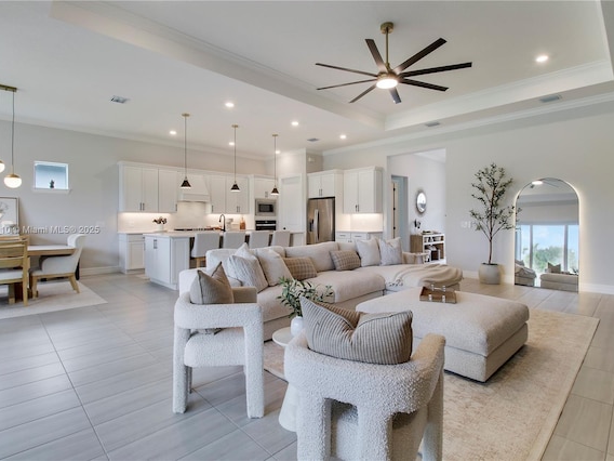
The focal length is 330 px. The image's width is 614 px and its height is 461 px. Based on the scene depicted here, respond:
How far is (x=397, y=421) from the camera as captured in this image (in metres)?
1.24

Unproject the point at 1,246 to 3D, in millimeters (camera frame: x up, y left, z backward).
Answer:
(-208, 4039, -4422)

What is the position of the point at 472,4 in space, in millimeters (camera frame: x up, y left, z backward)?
(2307, -1698, -3422)

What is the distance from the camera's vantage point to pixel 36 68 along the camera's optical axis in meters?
4.34

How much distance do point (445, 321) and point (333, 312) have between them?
5.11 ft

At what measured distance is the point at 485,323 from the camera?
249 cm

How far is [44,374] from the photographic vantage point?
2.60 metres

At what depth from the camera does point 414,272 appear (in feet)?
14.6

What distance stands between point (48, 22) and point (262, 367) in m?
3.88

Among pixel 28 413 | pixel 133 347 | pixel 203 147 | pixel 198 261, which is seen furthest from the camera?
pixel 203 147

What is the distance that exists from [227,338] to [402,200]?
8.15m

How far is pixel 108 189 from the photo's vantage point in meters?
7.35

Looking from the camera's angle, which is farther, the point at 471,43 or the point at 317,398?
the point at 471,43

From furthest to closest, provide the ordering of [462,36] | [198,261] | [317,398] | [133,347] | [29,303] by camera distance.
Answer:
[198,261] → [29,303] → [462,36] → [133,347] → [317,398]

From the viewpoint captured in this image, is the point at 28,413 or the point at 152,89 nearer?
the point at 28,413

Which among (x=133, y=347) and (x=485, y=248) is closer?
(x=133, y=347)

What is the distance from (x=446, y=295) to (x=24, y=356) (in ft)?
12.4

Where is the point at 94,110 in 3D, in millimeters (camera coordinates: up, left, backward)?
(2118, 3768, -5930)

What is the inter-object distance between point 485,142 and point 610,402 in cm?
527

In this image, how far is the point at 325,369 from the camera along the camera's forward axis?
1223mm

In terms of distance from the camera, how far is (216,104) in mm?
5551

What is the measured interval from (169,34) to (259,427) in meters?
4.22

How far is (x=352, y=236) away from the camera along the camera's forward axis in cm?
834
